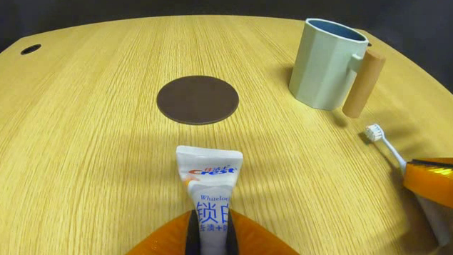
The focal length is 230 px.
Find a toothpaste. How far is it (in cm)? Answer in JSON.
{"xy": [207, 166], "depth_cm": 14.7}
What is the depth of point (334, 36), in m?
0.178
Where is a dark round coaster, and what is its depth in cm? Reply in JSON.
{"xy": [197, 98], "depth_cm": 25.4}
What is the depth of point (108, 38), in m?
0.401
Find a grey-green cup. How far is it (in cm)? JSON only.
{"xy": [334, 43], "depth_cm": 18.4}
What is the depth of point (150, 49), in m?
0.358
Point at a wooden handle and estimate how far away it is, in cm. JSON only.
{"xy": [372, 63], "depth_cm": 15.5}
